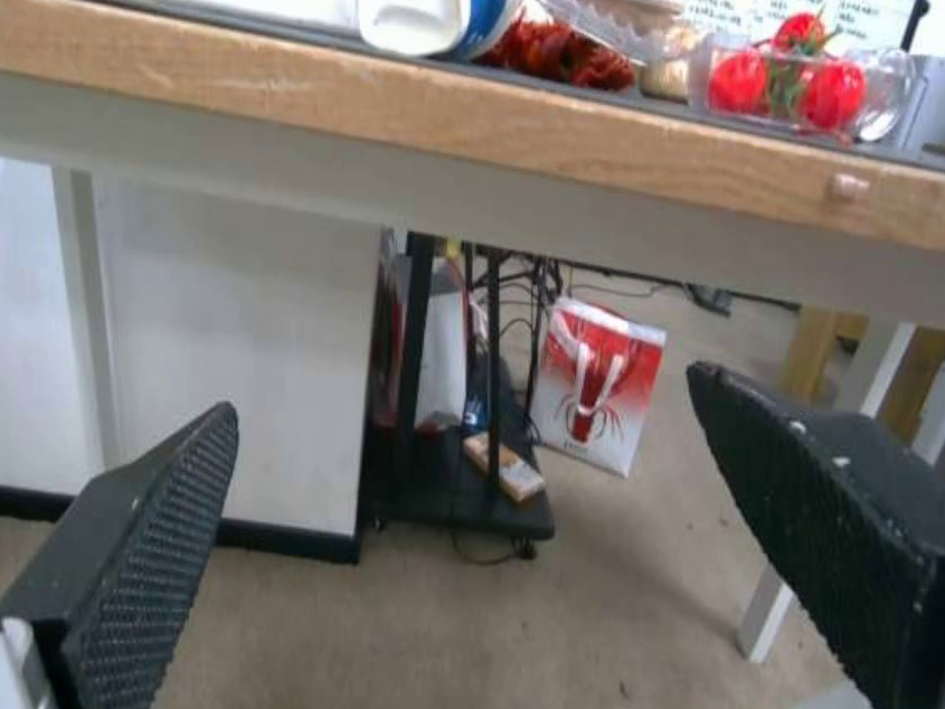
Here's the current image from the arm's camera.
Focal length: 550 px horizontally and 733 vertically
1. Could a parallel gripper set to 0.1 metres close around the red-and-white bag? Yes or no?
no
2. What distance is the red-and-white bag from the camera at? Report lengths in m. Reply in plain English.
Close to 1.39 metres.
